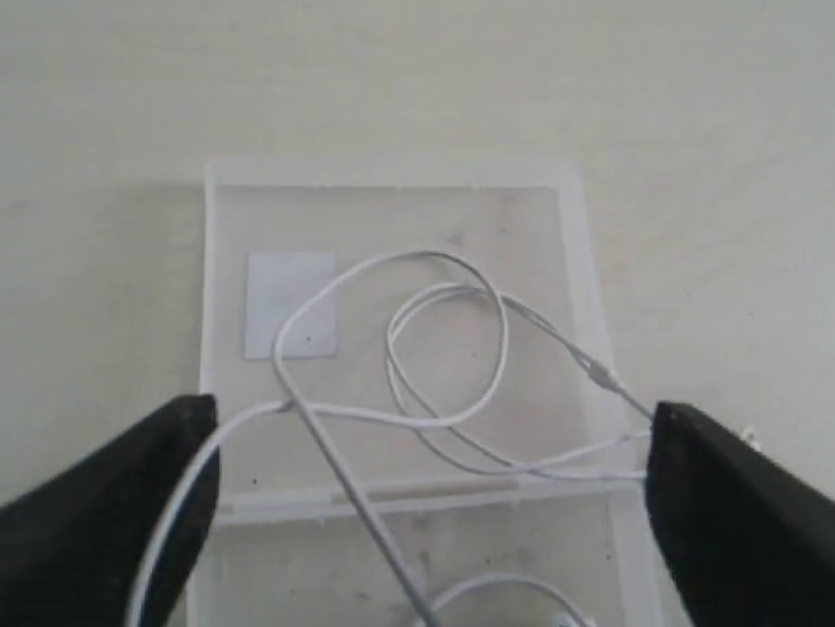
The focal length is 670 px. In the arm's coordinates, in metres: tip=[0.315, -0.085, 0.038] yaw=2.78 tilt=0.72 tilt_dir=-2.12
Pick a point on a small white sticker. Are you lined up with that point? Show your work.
Small white sticker: at (289, 305)
Spot straight below the gripper: (400, 467)
Offset right in the picture ≈ -0.033 m
Offset up in the picture ≈ 0.044 m
Picture right, in the arm's axes = (cos(yaw), sin(yaw)) = (cos(2.78), sin(2.78)) = (-0.935, 0.354)
Picture up, in the arm's axes = (-sin(yaw), cos(yaw)) = (-0.354, -0.935)
Move = offset right × picture right + offset up × picture up = -0.033 × (-0.935, 0.354) + 0.044 × (-0.354, -0.935) = (0.015, -0.053) m
Goal = tip + move = (0.315, -0.085) + (0.015, -0.053) = (0.330, -0.138) m
Distance to move = √(0.015² + (-0.053)²) = 0.055 m
Lined up (within 0.02 m)? 0.055 ≥ 0.02, so no
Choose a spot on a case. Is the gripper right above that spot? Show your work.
Case: at (413, 202)
Spot straight below the gripper: (400, 467)
Offset right in the picture ≈ 0.003 m
Offset up in the picture ≈ 0.080 m
Picture right, in the arm's axes = (cos(yaw), sin(yaw)) = (cos(2.78), sin(2.78)) = (-0.935, 0.354)
Picture up, in the arm's axes = (-sin(yaw), cos(yaw)) = (-0.354, -0.935)
Move = offset right × picture right + offset up × picture up = 0.003 × (-0.935, 0.354) + 0.080 × (-0.354, -0.935) = (-0.031, -0.074) m
Goal = tip + move = (0.315, -0.085) + (-0.031, -0.074) = (0.284, -0.159) m
Distance to move = √((-0.031)² + (-0.074)²) = 0.080 m
Lined up (within 0.02 m)? 0.080 ≥ 0.02, so no
